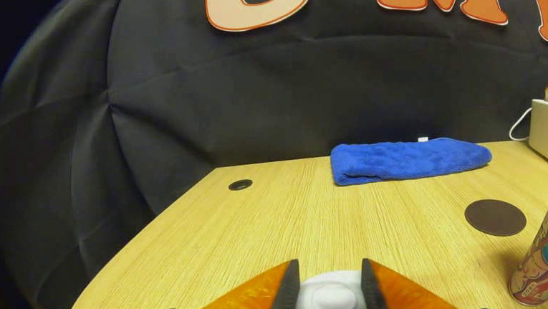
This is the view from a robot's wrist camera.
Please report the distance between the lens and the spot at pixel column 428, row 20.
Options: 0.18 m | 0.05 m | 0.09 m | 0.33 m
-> 0.33 m
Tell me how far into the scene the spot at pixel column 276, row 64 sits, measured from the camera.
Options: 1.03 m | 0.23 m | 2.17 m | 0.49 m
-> 0.49 m
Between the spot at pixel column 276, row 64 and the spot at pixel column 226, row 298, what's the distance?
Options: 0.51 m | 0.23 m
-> 0.51 m
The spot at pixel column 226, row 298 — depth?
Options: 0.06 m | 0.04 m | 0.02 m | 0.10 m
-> 0.10 m
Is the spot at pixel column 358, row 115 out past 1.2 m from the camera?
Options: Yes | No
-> No
